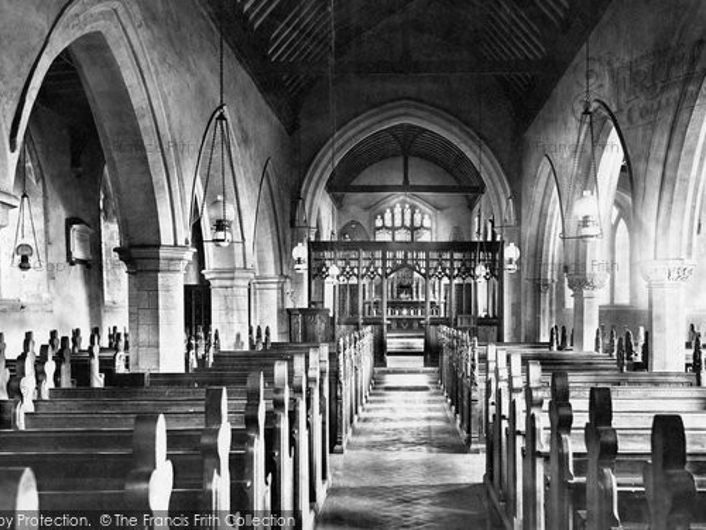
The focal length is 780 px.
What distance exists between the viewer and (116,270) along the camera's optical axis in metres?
14.1

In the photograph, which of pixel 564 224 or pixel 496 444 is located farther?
pixel 564 224

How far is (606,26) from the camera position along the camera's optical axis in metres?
9.73

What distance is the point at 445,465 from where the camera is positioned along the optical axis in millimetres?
6974

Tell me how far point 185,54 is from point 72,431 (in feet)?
20.8

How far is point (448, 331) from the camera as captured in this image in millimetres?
12187

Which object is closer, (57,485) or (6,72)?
(57,485)

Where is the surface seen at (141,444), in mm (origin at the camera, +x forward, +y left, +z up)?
(1642, 446, -379)

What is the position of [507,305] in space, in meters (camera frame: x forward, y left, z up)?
(16.16, -3.19, -0.85)

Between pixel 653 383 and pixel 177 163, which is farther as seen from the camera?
pixel 177 163

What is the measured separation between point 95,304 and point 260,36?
17.8 ft

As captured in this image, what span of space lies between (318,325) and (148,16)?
8.13 meters

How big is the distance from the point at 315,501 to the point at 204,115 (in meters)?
5.72

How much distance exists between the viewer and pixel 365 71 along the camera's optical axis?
13.1 meters

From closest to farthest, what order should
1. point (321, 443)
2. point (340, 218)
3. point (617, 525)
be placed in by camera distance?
1. point (617, 525)
2. point (321, 443)
3. point (340, 218)

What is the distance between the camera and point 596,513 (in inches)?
90.2

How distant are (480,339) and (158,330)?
30.8 ft

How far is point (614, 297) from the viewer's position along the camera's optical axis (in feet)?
56.9

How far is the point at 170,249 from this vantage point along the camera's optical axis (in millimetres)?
8340

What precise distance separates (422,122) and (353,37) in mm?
2289

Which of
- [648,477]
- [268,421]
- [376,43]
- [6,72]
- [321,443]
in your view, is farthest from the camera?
[376,43]

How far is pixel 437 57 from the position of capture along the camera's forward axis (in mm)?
16074

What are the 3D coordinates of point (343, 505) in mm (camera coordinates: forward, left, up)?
(5625, 66, -1730)
